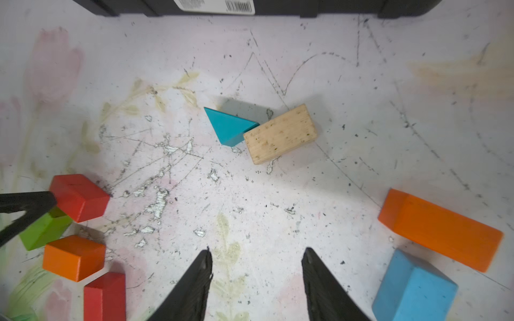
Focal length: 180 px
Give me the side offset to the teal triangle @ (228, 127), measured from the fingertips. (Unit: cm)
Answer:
2.6 centimeters to the left
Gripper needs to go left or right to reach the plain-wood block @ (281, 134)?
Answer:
Right
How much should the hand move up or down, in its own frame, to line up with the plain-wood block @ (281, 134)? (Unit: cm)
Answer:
3.5 centimeters up
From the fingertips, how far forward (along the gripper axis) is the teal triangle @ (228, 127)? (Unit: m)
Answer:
Around 0.100 meters
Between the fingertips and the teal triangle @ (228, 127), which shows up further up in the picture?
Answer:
The teal triangle @ (228, 127)
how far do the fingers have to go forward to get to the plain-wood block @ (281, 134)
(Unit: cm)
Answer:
Around 8.7 centimeters
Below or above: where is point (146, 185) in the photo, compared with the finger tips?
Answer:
Above
